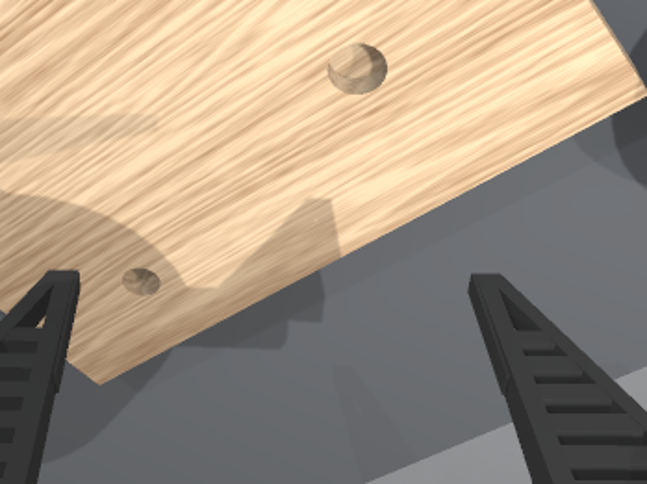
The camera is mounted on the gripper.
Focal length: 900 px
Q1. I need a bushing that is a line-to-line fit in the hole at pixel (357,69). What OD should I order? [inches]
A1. 0.6 inches.

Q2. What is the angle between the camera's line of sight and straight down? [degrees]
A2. 42 deg.

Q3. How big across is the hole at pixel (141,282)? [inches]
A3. 0.5 inches.

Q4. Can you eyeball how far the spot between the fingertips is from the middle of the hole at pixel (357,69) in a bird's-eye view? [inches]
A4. 0.7 inches.

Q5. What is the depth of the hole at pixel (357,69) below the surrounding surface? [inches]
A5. 0.3 inches.

